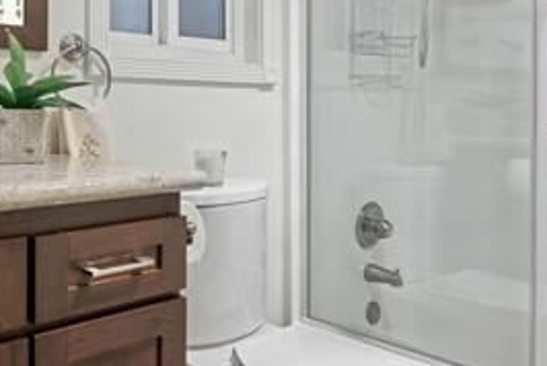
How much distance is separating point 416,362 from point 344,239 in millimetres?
461

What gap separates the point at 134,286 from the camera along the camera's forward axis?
1.01m

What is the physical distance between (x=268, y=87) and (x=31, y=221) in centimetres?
137

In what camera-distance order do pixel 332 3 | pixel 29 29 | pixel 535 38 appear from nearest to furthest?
pixel 29 29
pixel 535 38
pixel 332 3

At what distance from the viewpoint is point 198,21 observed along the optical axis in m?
2.04

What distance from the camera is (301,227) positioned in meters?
2.29

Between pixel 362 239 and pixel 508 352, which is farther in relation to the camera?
pixel 362 239

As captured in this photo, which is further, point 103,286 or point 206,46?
point 206,46

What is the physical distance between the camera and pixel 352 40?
225 centimetres

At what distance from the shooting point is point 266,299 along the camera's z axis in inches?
81.6

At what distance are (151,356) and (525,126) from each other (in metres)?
1.34

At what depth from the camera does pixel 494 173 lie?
80.5 inches

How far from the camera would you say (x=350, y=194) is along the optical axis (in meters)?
2.27

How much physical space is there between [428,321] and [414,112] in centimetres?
66

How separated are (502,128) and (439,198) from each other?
0.31 meters

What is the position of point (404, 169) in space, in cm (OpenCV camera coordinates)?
(42, -5, 222)

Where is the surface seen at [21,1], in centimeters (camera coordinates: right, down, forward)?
(-59, -43, 146)

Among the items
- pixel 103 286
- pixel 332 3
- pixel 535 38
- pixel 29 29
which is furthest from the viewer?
pixel 332 3

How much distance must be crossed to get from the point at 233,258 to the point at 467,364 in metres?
0.74

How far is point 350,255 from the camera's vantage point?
227 centimetres

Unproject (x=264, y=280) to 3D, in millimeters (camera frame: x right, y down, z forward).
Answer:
(-33, 270, 1880)

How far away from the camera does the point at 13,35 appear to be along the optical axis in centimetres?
144

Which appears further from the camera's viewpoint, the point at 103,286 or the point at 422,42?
the point at 422,42
